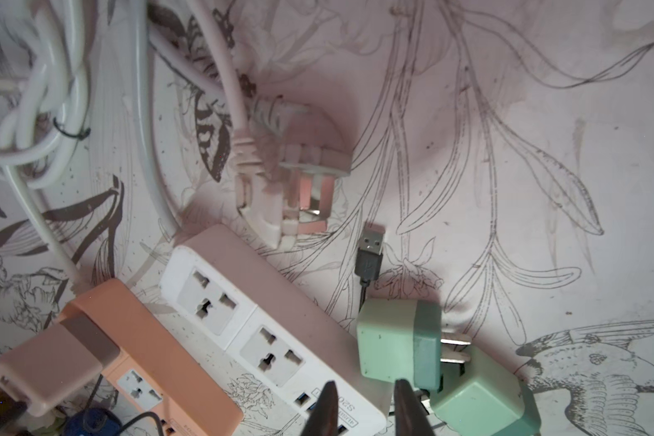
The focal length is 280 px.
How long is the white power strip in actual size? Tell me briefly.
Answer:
The maximum extent of the white power strip is roughly 6.1 inches.
